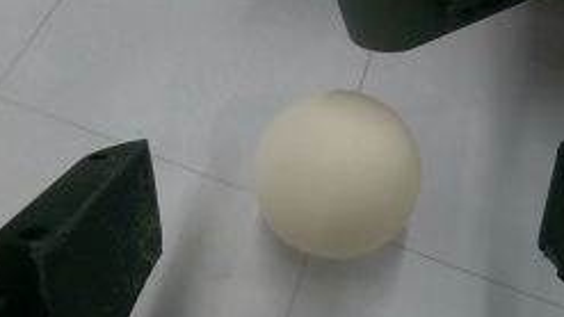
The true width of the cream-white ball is 38 millimetres.
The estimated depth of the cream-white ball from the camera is 106 millimetres.
